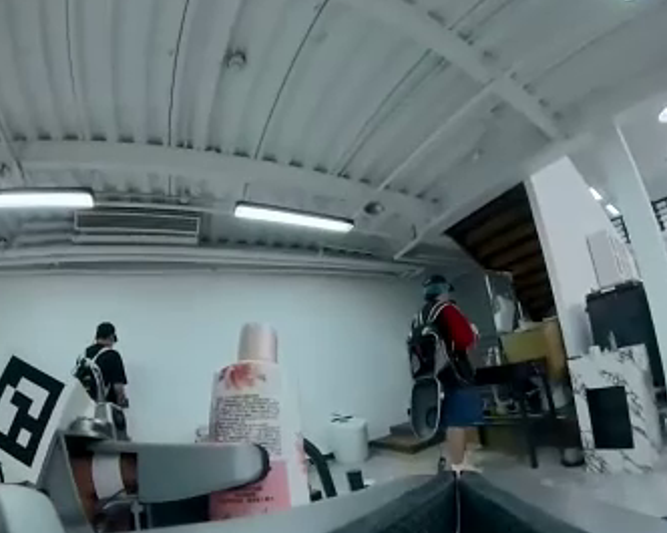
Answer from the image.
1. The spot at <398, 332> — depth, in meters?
Approx. 4.67m.
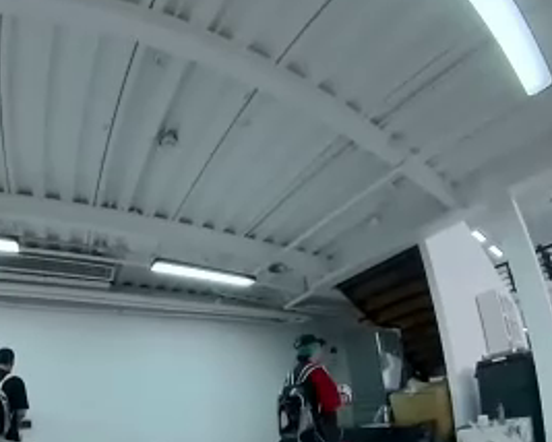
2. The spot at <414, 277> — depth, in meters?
Approx. 3.91m.
